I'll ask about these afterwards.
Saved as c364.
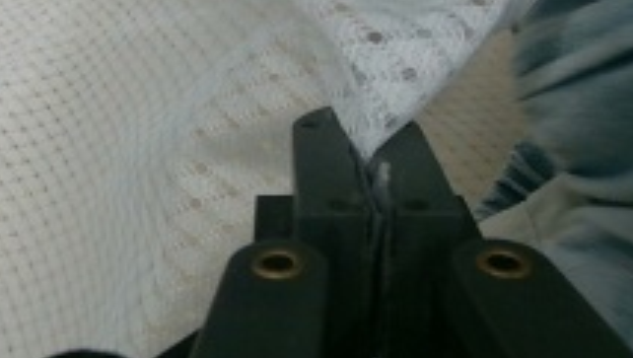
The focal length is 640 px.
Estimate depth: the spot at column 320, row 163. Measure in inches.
approx. 4 inches
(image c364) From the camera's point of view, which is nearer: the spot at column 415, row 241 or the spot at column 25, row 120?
the spot at column 415, row 241
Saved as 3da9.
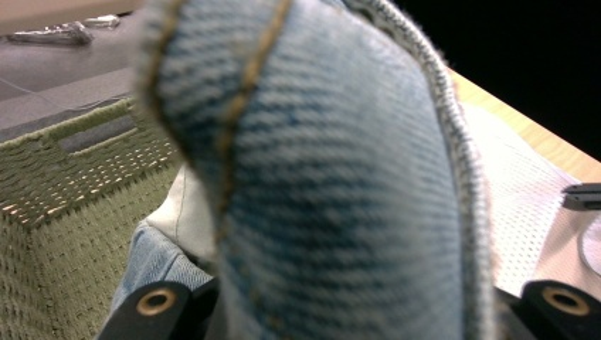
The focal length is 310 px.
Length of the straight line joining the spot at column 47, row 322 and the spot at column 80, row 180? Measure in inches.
approx. 6 inches
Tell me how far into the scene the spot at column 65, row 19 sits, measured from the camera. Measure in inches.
approx. 47 inches
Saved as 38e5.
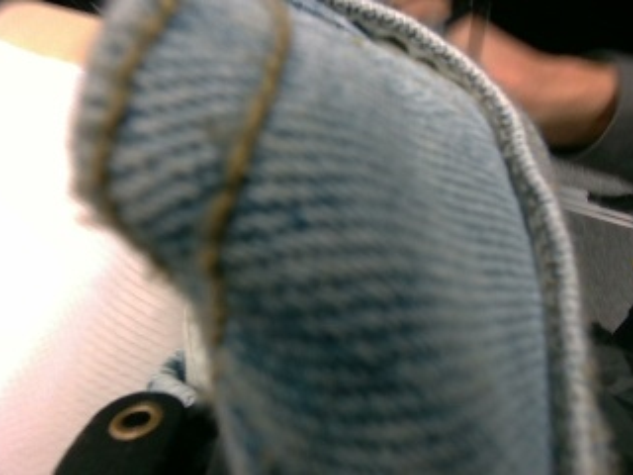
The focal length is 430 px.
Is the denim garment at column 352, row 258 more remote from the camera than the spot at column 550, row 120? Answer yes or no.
no
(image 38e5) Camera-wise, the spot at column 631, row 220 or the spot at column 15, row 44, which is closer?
the spot at column 15, row 44
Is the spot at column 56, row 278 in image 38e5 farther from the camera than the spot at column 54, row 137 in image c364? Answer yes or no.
yes
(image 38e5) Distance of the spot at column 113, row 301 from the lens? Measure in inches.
approx. 13 inches
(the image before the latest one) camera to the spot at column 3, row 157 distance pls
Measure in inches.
approx. 12 inches
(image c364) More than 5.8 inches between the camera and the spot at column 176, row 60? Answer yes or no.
yes
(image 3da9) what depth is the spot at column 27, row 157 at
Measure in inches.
approx. 12 inches
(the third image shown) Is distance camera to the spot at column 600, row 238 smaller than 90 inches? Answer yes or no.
yes
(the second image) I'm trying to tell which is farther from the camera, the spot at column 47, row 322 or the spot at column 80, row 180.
the spot at column 80, row 180
